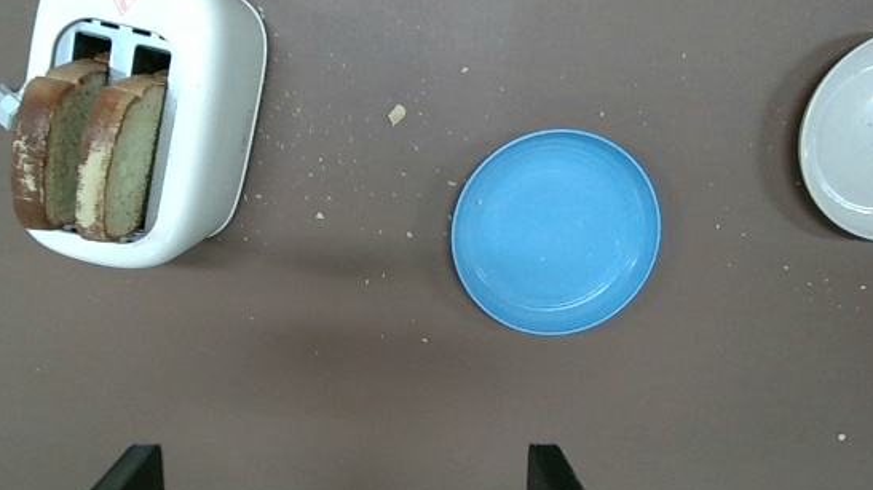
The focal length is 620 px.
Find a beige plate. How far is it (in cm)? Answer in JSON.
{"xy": [853, 136], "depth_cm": 57.6}
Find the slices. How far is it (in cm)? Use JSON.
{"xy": [93, 146], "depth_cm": 36.0}
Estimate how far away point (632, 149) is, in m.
0.591
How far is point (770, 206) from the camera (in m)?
0.601
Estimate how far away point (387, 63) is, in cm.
57.6
